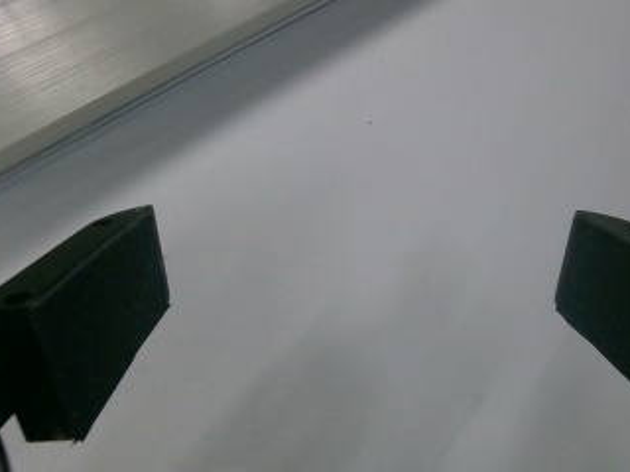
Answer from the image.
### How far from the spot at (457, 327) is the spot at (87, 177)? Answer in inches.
6.7

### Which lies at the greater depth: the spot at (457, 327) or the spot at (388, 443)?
spot at (457, 327)

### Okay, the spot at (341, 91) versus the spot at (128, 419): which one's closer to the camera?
spot at (128, 419)

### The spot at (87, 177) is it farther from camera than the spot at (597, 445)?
Yes.

